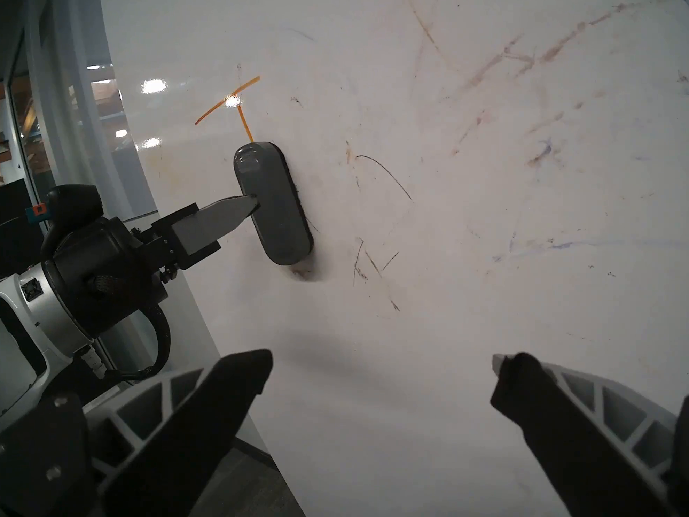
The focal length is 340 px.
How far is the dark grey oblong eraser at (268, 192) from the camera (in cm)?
32.9
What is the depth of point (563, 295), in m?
0.243
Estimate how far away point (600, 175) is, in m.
0.200
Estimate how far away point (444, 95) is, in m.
0.229
